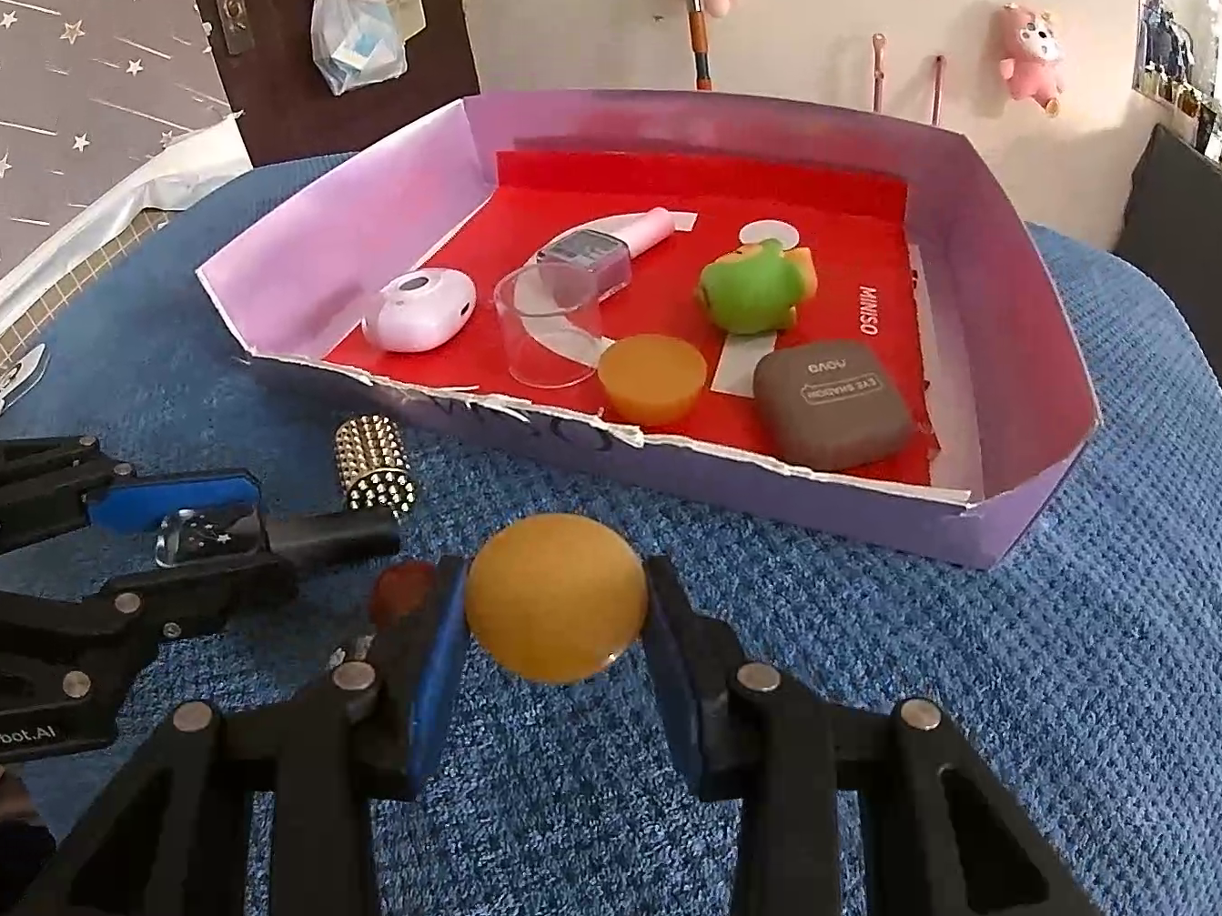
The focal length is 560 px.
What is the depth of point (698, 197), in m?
0.29
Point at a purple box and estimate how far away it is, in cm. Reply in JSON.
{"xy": [1014, 405], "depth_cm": 13.4}
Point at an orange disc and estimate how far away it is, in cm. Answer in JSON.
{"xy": [654, 377], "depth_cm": 18.3}
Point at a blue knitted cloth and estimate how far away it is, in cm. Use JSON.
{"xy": [513, 869], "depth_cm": 10.3}
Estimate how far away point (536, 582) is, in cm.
10.8
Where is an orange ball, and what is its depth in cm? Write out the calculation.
Position in the image: (559, 586)
Edge pixels: (491, 656), (619, 536)
Span in the image = √((619 - 491)² + (656 - 536)²) = 175 px
Actual span ≈ 3.6 cm
Depth = focal length × actual span / span in the image = 560 × 3.6 / 175 = 11.5 cm
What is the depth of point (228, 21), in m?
0.64
